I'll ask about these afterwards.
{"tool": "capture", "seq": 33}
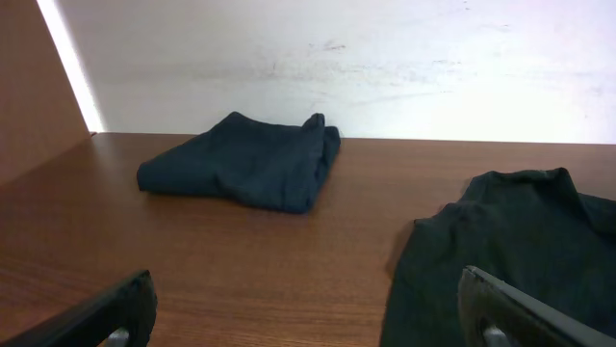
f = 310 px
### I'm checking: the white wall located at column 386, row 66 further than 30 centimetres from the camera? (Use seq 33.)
Yes

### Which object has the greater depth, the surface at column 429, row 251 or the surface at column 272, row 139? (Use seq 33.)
The surface at column 272, row 139

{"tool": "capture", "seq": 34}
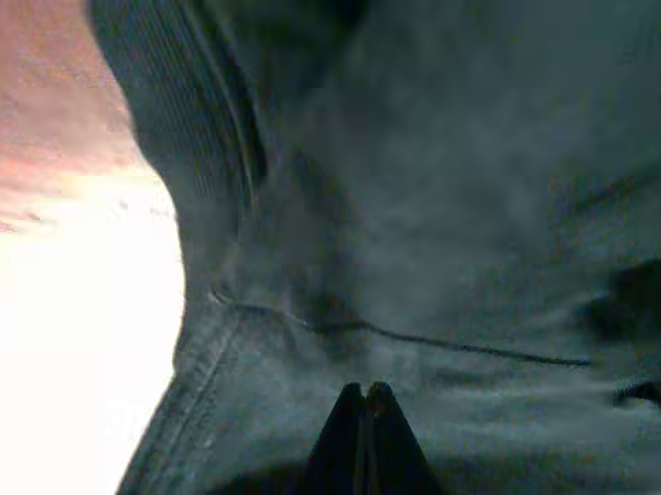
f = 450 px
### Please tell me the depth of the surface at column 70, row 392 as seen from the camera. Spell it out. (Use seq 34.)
Fourteen centimetres

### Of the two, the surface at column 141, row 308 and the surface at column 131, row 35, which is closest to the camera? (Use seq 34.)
The surface at column 131, row 35

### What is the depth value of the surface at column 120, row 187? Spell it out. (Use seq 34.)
Ten centimetres

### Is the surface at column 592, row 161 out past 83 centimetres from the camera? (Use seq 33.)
No

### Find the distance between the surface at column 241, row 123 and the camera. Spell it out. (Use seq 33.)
Fifty-eight centimetres

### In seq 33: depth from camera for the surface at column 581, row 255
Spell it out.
Thirty-three centimetres

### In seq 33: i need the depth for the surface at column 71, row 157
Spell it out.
Fifty-nine centimetres

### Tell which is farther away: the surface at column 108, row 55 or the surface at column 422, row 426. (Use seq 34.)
The surface at column 422, row 426

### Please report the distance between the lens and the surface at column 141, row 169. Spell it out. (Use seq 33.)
Forty-five centimetres

